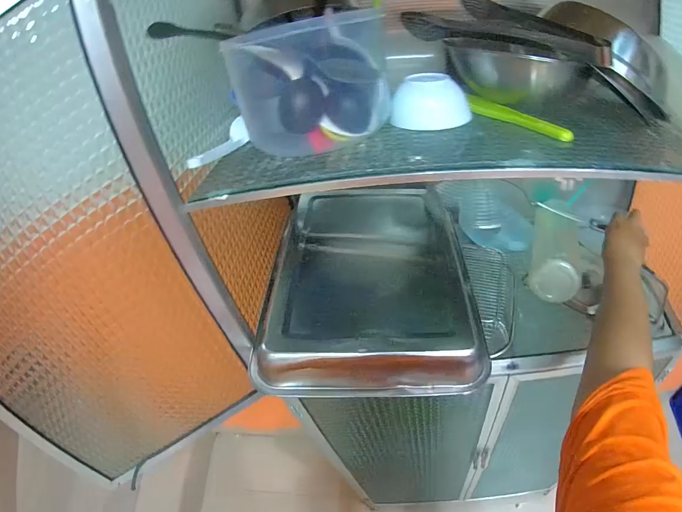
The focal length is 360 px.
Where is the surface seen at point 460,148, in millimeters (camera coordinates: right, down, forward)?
(107, -100, 309)

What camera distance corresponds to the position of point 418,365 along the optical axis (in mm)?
368

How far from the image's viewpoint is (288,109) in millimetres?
332

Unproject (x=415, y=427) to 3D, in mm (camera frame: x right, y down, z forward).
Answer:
(219, 516, 995)

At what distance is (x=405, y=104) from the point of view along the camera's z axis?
360 mm

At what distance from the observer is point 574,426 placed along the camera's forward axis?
0.840ft

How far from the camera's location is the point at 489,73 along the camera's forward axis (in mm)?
353

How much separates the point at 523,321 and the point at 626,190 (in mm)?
394

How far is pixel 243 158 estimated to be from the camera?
1.288ft

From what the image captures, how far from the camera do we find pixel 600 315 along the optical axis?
350 mm

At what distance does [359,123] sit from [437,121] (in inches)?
3.37

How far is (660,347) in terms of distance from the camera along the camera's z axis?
408 millimetres

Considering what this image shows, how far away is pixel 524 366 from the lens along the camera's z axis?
44.6 cm

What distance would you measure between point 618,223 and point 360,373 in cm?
42.7

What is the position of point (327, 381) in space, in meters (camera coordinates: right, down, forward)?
(-0.016, 0.137, 0.384)
